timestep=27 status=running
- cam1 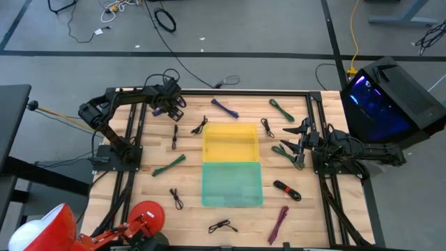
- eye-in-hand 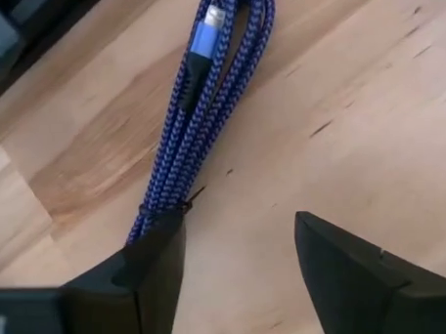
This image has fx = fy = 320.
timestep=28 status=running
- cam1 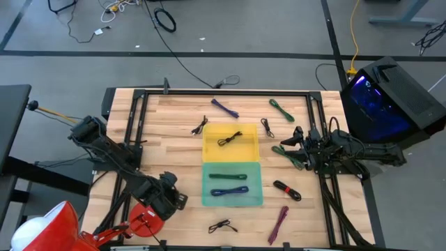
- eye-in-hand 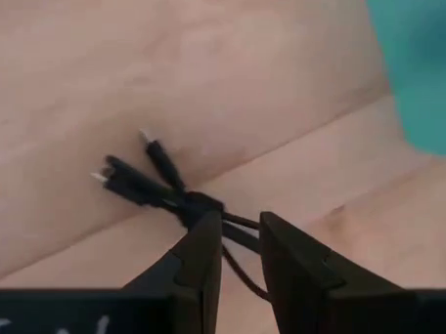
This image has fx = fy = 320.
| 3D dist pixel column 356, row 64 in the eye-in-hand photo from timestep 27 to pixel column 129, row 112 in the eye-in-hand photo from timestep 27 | 91 mm |
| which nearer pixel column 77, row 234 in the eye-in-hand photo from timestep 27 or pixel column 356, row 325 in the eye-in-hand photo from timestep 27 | pixel column 356, row 325 in the eye-in-hand photo from timestep 27 |
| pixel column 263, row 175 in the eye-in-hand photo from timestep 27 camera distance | 127 mm |
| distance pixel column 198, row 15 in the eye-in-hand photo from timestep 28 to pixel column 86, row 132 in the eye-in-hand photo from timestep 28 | 75 mm |
